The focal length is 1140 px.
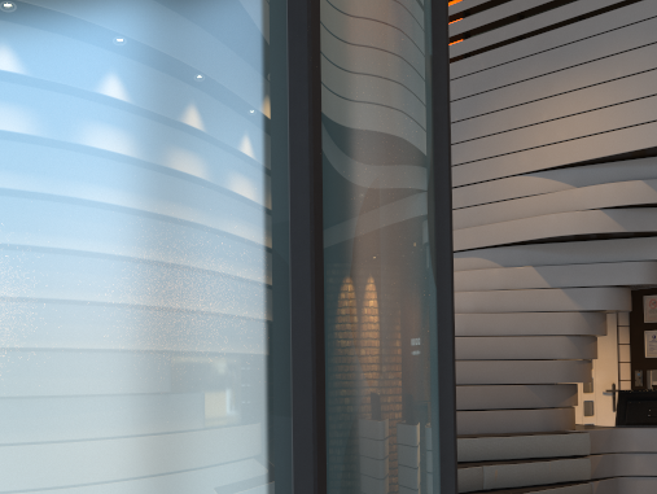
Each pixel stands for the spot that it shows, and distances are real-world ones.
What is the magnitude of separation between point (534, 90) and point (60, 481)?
836cm

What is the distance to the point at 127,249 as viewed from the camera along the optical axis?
3.16ft

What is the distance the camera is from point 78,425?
0.90 metres

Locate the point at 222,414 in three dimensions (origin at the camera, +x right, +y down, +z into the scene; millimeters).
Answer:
(-98, 154, 1040)

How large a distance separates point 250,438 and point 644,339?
429 inches

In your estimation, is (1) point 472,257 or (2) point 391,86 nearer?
(2) point 391,86

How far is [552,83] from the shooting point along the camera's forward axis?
8.80 meters

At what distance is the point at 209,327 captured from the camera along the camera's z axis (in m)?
1.03

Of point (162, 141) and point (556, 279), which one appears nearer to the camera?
point (162, 141)

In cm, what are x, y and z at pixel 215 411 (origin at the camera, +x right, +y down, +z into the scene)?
(-10, 15, 103)

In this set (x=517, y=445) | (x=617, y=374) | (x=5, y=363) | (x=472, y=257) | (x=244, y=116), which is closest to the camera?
(x=5, y=363)

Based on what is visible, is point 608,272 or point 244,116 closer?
point 244,116

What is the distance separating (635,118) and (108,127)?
7.63 metres

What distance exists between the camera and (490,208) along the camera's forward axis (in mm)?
9226

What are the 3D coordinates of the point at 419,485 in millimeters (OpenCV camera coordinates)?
(118, 311, 1482)

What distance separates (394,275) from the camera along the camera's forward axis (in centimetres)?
141

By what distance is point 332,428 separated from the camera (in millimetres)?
1209

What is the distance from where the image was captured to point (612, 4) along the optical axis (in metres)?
8.43

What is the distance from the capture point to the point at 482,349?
8.52 m

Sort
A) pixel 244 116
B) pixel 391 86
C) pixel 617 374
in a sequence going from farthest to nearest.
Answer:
1. pixel 617 374
2. pixel 391 86
3. pixel 244 116

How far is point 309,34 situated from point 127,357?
404 millimetres

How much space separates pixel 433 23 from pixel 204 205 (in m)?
0.84

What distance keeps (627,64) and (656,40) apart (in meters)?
0.26
